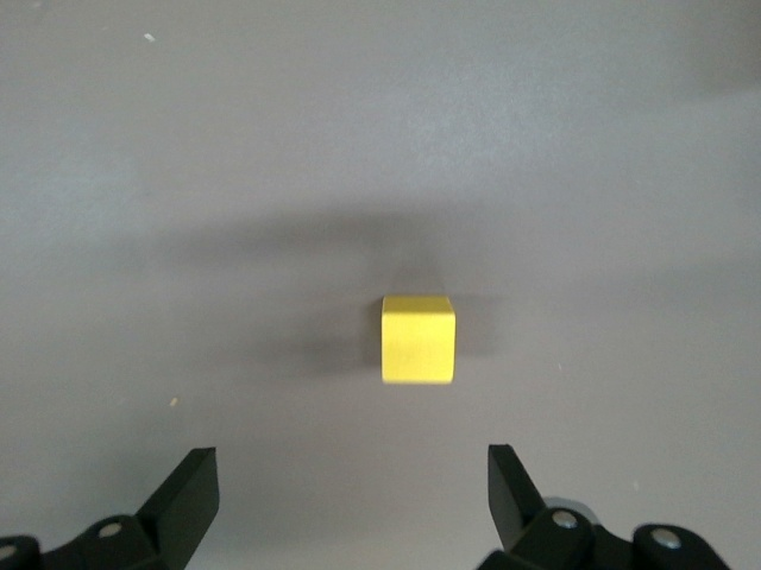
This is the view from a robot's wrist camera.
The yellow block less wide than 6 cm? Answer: yep
